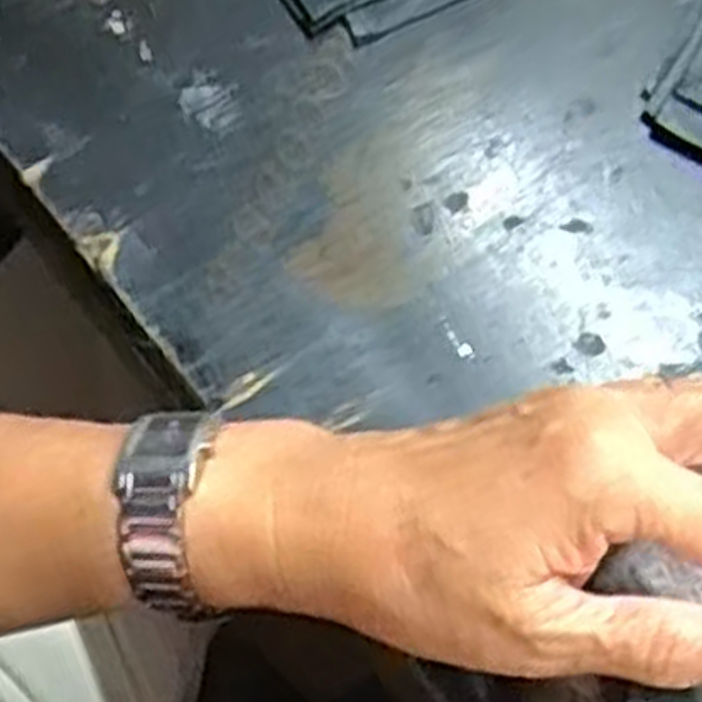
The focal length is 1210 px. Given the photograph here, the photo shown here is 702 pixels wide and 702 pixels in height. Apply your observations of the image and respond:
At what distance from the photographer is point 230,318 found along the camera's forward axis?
0.385 meters

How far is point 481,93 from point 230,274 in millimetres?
106

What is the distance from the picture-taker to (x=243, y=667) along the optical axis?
3.330 feet

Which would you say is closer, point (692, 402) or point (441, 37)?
point (692, 402)

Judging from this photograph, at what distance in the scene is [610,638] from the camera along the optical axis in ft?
0.934

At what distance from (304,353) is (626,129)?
13.4 centimetres

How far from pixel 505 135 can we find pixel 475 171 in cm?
1.7

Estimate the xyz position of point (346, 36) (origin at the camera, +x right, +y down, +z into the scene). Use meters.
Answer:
(-0.001, -0.107, 0.421)

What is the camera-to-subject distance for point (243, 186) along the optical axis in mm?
403

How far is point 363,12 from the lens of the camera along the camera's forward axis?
423mm

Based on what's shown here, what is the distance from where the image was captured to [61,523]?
1.043 feet

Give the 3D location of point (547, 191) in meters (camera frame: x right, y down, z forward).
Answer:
(0.064, -0.052, 0.400)

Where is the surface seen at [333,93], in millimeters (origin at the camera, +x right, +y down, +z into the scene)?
(-6, -87, 415)

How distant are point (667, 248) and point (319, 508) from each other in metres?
0.158

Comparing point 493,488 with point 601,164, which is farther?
point 601,164

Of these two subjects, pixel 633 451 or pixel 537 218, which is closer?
pixel 633 451

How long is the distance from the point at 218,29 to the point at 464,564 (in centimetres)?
22.2

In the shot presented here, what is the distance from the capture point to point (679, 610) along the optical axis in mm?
285

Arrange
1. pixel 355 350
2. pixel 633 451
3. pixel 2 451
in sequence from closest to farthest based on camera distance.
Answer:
pixel 633 451 < pixel 2 451 < pixel 355 350

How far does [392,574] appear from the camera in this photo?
296 mm

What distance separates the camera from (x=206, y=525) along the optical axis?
0.309 metres

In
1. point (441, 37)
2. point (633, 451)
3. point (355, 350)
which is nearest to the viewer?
point (633, 451)

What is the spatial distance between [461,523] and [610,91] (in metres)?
0.187
